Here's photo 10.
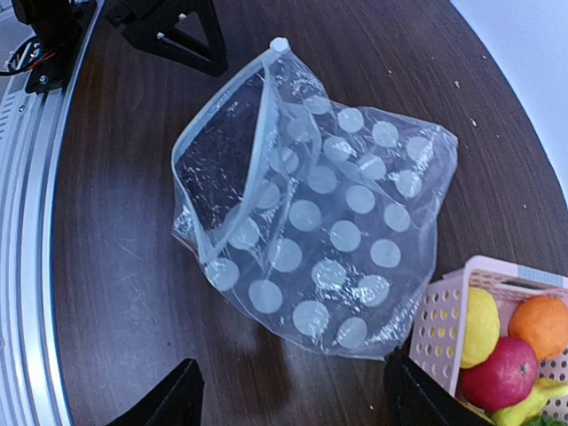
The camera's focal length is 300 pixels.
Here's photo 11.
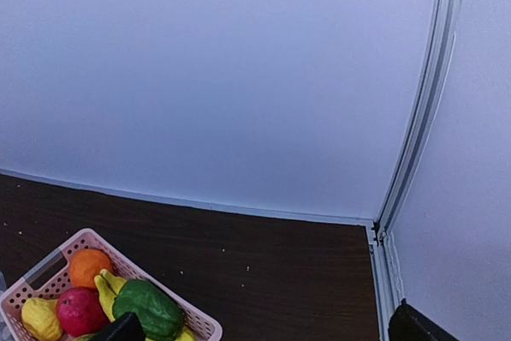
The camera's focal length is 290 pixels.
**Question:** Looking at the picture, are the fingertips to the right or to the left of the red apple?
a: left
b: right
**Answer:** b

